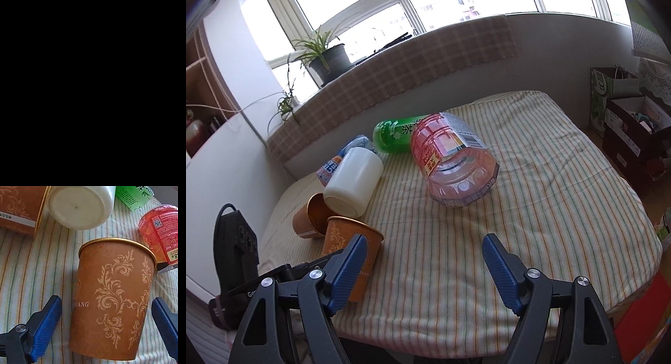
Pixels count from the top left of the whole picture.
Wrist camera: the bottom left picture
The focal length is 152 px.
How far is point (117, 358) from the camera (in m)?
0.083
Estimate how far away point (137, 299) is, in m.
0.099
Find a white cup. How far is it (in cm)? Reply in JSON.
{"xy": [82, 190], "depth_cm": 12.1}
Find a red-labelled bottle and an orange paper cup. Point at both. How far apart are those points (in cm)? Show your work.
Red-labelled bottle: at (166, 234), depth ~ 20.8 cm
Orange paper cup: at (114, 298), depth ~ 9.4 cm
Gap in the image plane ~ 10.4 cm
Depth gap = 20.8 - 9.4 = 11.4 cm
Total distance = sqrt(gap in the image plane**2 + depth gap**2) = sqrt(10.4**2 + 11.4**2) = 15.4 cm
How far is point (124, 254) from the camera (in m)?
0.104
